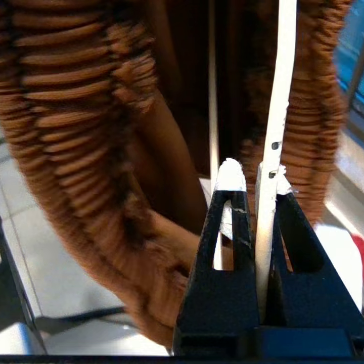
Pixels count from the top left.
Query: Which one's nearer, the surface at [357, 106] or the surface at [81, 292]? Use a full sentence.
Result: Between the surface at [357, 106] and the surface at [81, 292], the lens is nearest to the surface at [357, 106].
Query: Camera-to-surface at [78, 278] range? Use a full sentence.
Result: From where the picture was taken, the surface at [78, 278] is about 40 inches away.
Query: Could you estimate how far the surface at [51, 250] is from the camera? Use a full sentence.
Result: The image puts the surface at [51, 250] at a depth of 43 inches.
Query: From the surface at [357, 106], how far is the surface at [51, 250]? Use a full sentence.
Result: A string stretched from the surface at [357, 106] to the surface at [51, 250] would measure 39 inches.
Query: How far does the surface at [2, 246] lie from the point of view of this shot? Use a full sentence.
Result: Looking through the camera, the surface at [2, 246] is about 22 inches away.
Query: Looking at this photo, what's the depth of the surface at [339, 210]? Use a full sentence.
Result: The z-distance from the camera to the surface at [339, 210] is 35 inches.
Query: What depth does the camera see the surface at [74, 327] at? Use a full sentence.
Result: The distance between the lens and the surface at [74, 327] is 28 inches.
